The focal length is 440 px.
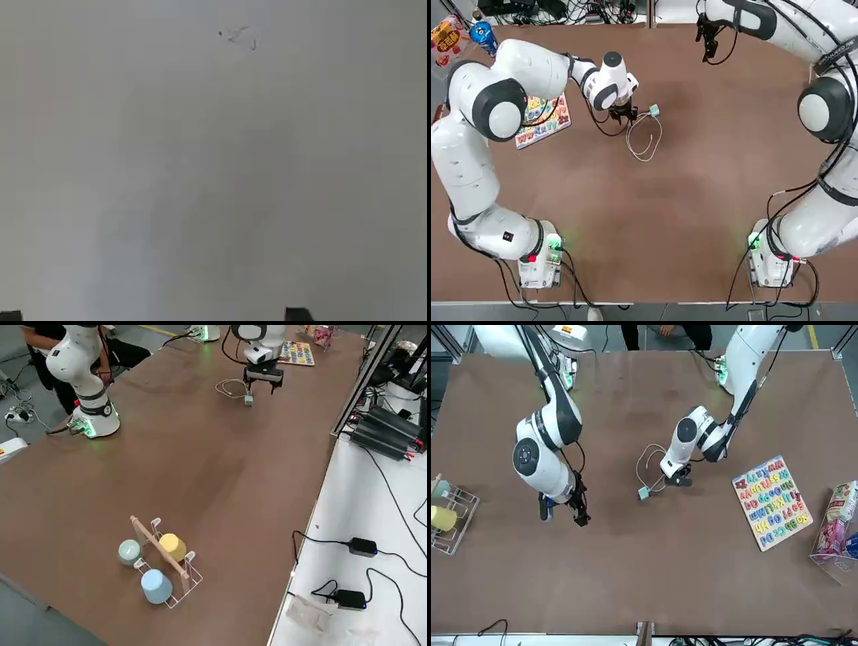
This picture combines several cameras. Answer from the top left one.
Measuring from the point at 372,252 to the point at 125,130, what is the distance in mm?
243

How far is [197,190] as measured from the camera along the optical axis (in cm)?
38.0

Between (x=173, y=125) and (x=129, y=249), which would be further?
(x=129, y=249)

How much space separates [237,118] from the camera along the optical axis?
0.36m

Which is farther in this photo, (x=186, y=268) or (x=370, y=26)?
(x=186, y=268)

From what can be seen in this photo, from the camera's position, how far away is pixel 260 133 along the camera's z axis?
369 millimetres

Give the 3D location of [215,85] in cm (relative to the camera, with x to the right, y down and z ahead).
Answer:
(0.1, -6.0, 35.6)

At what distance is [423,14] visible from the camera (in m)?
0.35

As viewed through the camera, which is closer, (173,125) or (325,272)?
(173,125)

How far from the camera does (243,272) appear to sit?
1.325 ft

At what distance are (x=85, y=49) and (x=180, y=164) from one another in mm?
120

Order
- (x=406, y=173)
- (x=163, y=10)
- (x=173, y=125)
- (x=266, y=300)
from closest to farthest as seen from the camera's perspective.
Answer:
(x=163, y=10) → (x=173, y=125) → (x=406, y=173) → (x=266, y=300)

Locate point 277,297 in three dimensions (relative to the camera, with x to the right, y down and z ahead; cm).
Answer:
(5.8, 12.6, 41.3)

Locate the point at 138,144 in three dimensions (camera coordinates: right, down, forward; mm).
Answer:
(-63, -14, 365)

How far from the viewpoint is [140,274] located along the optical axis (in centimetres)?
39.9

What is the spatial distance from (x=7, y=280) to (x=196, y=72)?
0.25 m

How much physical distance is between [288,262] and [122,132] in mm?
187

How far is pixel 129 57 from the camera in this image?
1.134ft

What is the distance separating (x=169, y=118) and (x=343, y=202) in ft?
0.55

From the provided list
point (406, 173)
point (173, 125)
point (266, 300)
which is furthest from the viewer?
point (266, 300)

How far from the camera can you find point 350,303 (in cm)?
41.9

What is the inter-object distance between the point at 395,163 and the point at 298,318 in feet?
0.94

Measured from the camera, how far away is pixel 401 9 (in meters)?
0.35
